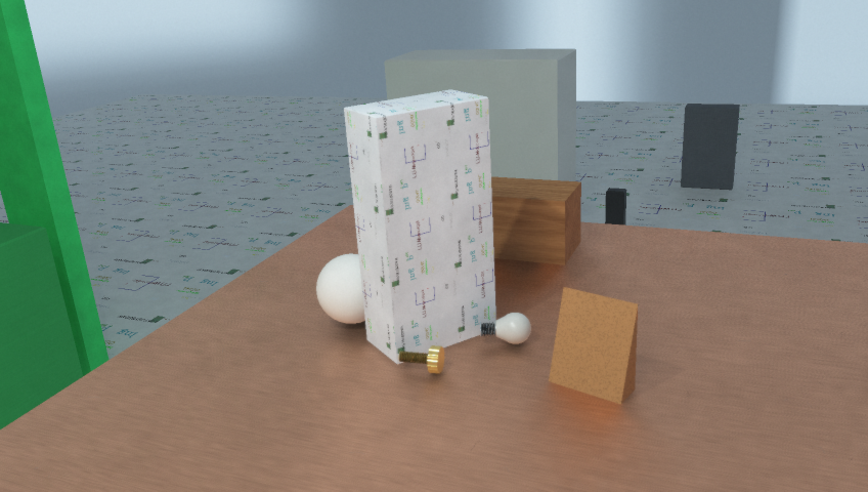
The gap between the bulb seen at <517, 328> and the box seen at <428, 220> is 0.2 in.
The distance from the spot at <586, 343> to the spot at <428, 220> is 5.3 in.
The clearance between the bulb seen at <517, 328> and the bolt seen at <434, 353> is 1.4 in.
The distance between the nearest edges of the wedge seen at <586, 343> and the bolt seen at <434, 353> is 3.0 in.
